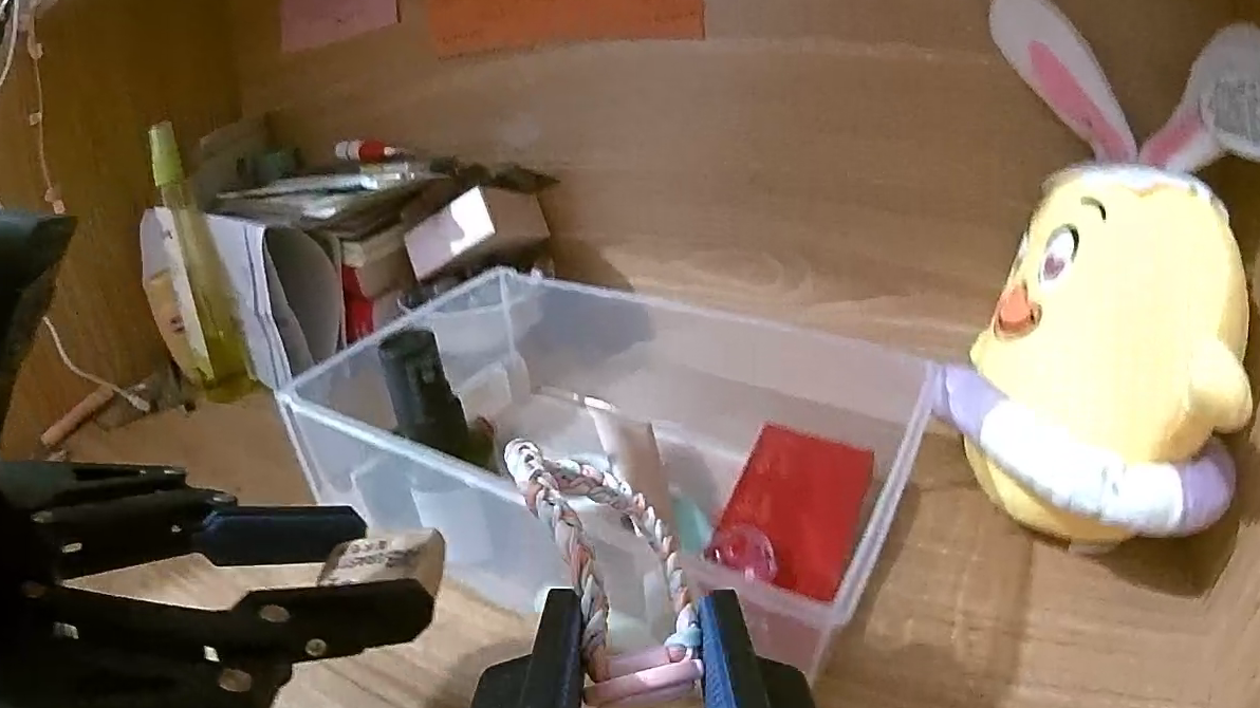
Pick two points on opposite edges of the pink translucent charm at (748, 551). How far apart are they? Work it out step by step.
Actual span ≈ 2.7 cm
Endpoints: (716, 534), (777, 566)
Span in pixels = sqrt((777 - 716)^2 + (566 - 534)^2) = 69 px
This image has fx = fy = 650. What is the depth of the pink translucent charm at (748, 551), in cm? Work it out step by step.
Distance = focal length * actual span / span in pixels = 650 * 2.7 / 69 = 25.4 cm
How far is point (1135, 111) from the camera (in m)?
0.238
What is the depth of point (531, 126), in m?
0.404
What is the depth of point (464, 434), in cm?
25.1
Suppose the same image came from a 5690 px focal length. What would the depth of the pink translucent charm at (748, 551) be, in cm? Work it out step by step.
Distance = focal length * actual span / span in pixels = 5690 * 2.7 / 69 = 222.7 cm
